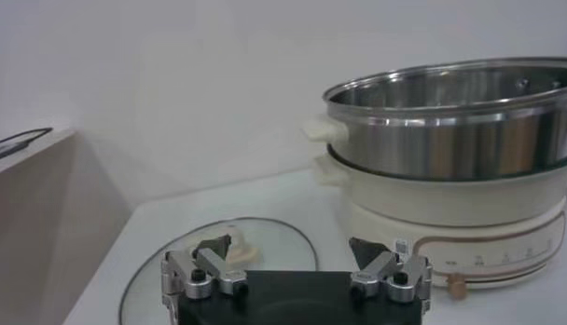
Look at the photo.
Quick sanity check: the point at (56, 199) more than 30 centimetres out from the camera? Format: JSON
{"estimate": true}

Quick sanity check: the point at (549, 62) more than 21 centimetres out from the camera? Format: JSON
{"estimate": true}

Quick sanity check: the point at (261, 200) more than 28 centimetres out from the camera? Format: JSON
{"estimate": true}

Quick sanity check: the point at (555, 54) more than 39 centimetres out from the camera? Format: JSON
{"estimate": true}

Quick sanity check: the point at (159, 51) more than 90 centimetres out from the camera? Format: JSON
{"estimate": false}

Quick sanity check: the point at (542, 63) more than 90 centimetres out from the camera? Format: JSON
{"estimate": false}

